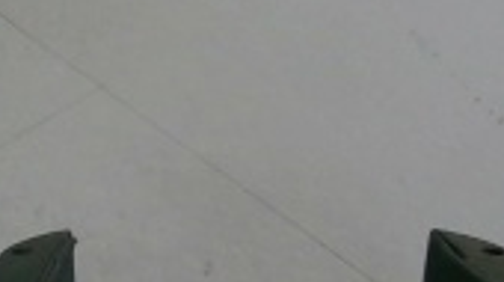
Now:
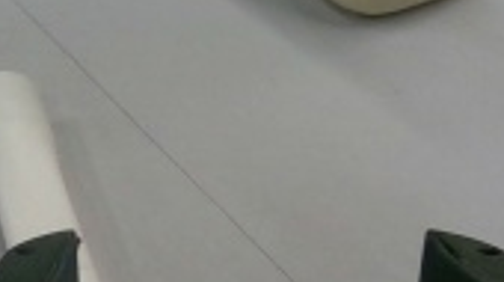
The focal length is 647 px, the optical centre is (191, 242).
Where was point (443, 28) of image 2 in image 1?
out of view
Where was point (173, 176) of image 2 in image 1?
out of view
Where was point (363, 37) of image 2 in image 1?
out of view
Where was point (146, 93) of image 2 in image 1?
out of view
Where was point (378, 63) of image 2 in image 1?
out of view
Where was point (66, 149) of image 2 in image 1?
out of view
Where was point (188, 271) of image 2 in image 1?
out of view
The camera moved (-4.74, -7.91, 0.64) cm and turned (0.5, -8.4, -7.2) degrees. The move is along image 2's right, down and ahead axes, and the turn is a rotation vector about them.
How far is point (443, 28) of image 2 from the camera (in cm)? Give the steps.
In image 1: out of view, so can't triangulate
Depth ~ 25.9 cm
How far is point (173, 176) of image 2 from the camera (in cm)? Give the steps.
In image 1: out of view, so can't triangulate
Depth ~ 20.6 cm
